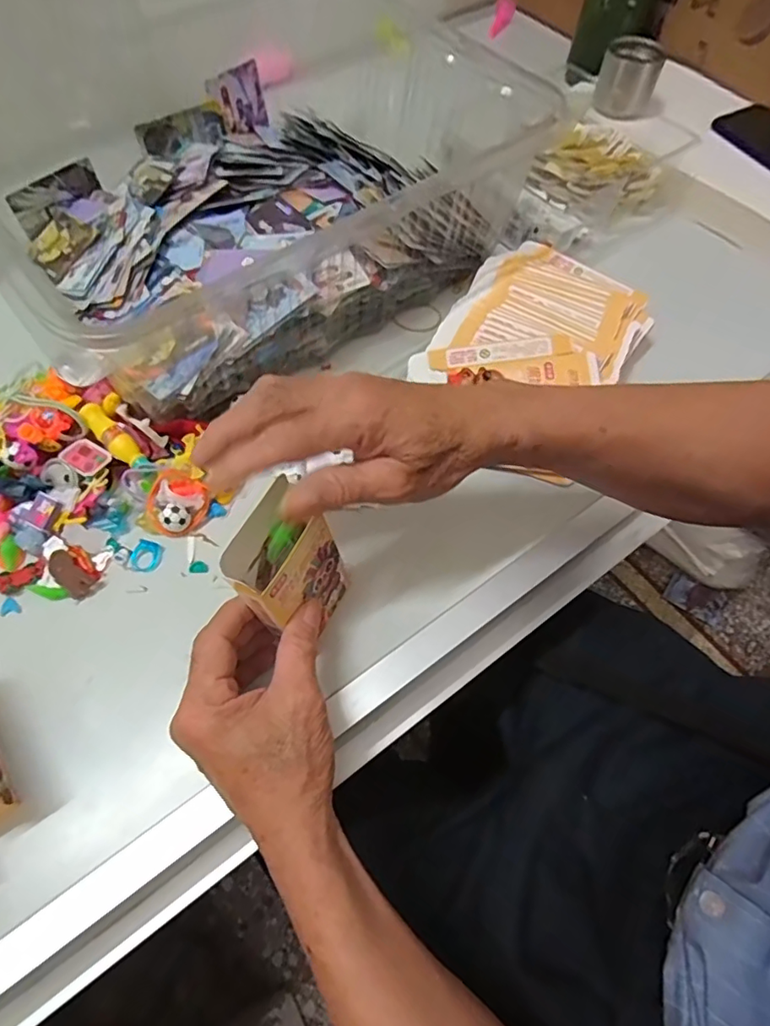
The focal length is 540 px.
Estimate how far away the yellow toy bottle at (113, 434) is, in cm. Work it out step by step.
Edge pixels: (84, 404), (141, 465)
True size ≈ 6.4 cm
Size in pixels = sqrt((141 - 84)^2 + (465 - 404)^2) = 83 px
Depth = focal length * true size / size in pixels = 540 * 6.4 / 83 = 41.6 cm
